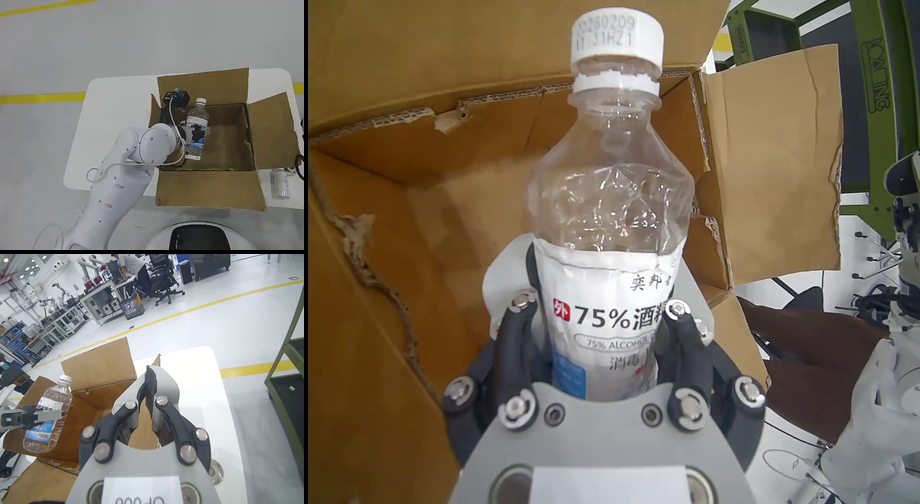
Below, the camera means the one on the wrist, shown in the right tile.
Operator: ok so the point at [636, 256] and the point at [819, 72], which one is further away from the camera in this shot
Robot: point at [819, 72]
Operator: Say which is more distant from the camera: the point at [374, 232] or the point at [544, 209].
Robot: point at [374, 232]
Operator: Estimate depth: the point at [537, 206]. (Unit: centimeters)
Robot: 7.7
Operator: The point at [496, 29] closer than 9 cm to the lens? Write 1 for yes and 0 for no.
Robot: 0
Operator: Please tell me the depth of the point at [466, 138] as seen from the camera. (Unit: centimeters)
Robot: 19.2
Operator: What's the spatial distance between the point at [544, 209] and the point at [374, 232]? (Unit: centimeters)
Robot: 17.3
